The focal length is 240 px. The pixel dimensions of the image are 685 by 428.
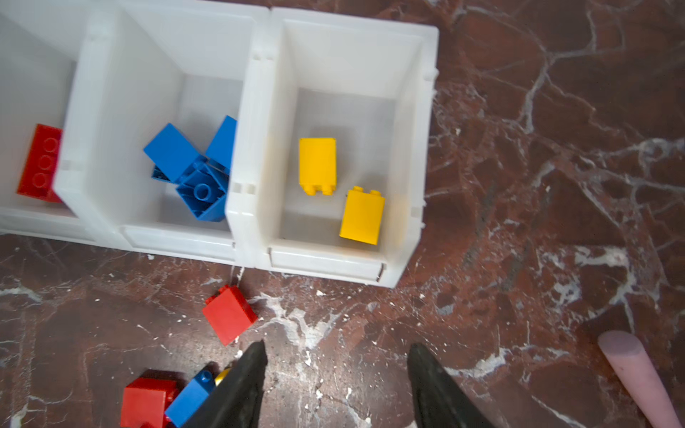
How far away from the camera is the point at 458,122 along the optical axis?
0.246 meters

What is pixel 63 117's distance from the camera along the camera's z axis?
0.250 metres

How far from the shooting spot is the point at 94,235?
0.201 meters

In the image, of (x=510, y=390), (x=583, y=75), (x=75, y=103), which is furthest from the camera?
(x=583, y=75)

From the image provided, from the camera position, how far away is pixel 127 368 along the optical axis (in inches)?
9.20

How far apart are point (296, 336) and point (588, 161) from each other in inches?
13.04

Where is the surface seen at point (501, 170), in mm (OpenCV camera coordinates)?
(167, -42, 241)

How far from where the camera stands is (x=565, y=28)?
0.251m

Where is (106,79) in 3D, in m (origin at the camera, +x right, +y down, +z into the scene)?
(-0.162, -0.091, 0.173)

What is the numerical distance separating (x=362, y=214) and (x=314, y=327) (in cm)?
11.4

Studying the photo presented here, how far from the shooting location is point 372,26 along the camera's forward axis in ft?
0.558

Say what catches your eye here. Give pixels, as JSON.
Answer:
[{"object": "pink cylinder", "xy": [637, 374]}]

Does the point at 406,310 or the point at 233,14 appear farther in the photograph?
the point at 406,310

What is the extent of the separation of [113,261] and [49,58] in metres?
0.195

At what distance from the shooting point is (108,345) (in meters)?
0.236

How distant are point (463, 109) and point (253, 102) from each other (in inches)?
8.10

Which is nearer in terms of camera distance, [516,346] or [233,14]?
[233,14]

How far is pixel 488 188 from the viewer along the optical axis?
24.0 cm
